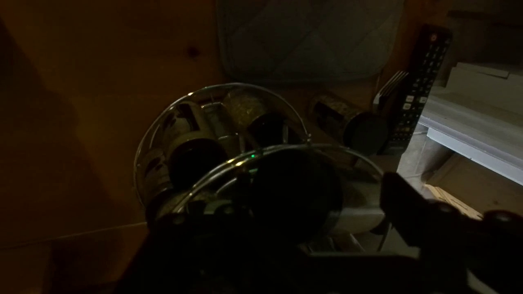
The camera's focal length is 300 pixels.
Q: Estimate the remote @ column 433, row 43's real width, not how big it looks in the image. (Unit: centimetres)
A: 4.0 cm
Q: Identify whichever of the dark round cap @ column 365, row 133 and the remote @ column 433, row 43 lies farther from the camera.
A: the remote
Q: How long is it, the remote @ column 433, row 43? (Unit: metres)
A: 0.166 m
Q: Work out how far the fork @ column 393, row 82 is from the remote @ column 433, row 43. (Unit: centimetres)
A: 5.9 cm
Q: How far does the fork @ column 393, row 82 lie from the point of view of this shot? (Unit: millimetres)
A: 369 mm
